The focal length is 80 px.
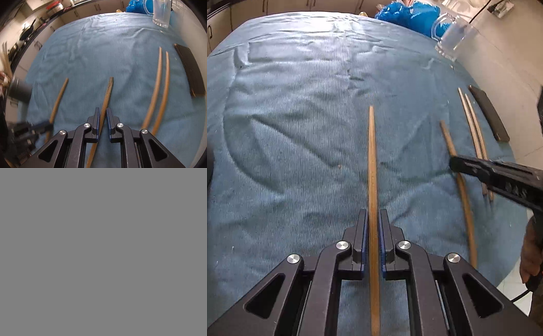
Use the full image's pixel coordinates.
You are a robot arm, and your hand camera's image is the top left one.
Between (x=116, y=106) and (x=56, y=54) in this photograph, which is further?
(x=56, y=54)

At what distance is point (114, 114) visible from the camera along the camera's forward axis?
0.125m

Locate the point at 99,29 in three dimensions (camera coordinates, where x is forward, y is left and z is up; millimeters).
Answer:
(224, 8, 215)

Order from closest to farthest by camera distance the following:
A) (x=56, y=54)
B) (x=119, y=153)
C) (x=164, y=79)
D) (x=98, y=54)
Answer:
1. (x=119, y=153)
2. (x=164, y=79)
3. (x=98, y=54)
4. (x=56, y=54)

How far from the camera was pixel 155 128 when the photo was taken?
98 millimetres

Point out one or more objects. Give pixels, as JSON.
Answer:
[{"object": "dark flat case", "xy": [190, 70]}]

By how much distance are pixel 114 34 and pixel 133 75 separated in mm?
150

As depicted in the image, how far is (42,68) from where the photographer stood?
0.230 m

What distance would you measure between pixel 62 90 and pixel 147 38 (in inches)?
10.34

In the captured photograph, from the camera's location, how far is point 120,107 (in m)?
0.126

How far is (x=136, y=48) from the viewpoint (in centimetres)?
16.0

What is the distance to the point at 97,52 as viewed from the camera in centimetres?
18.1

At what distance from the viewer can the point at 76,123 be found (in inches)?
5.26

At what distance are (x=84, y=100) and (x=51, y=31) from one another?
4.648ft

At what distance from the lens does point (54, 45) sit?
0.882ft

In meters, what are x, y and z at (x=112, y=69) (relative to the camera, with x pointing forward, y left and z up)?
(0.154, -0.021, 0.040)

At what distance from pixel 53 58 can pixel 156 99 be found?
320 mm

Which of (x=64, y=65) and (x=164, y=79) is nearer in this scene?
(x=164, y=79)
